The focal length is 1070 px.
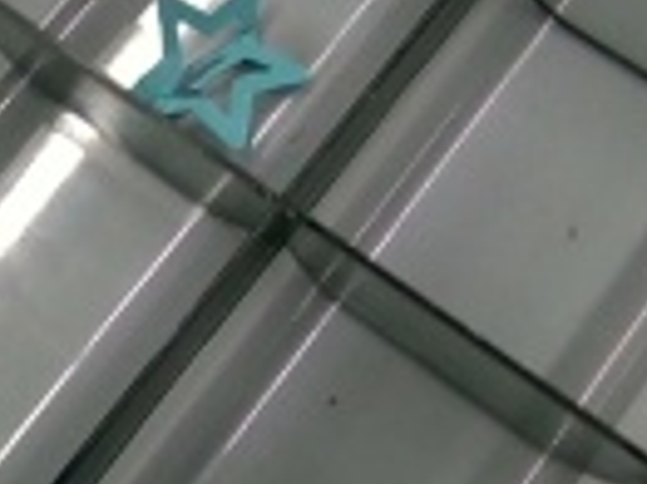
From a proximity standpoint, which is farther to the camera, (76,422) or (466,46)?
(466,46)

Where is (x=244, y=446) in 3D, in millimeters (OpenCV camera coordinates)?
(-12, 30, 156)

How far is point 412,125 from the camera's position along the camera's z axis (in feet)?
0.568

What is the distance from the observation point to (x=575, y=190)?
17.2 centimetres

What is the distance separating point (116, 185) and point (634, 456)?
0.084 meters

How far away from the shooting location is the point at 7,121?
0.168 m

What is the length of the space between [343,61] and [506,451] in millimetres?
66

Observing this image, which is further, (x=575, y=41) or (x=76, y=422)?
(x=575, y=41)

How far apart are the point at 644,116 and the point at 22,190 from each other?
9.9cm

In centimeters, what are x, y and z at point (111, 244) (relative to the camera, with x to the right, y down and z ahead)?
(-3.3, 0.0, 16.3)

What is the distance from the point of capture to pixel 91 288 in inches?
6.35

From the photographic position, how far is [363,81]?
0.574 ft

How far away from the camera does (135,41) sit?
0.174 metres

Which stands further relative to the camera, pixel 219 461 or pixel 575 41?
pixel 575 41

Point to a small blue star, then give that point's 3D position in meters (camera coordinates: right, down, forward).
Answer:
(224, 66), at (-0.016, -0.028, 0.172)

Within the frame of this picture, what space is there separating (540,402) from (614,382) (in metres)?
0.027

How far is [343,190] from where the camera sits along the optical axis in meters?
0.169

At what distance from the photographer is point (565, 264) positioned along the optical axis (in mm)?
168

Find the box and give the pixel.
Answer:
(417, 283)
